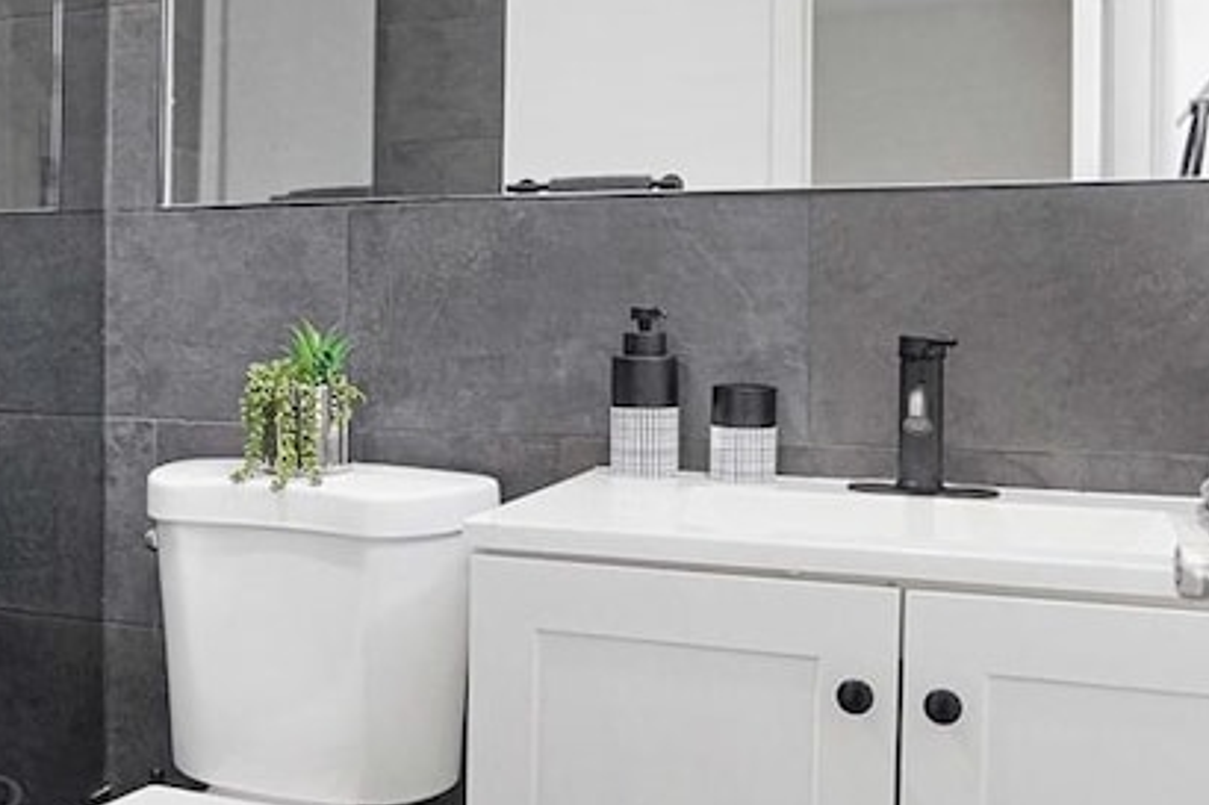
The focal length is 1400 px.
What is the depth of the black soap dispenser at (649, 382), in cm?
163.6
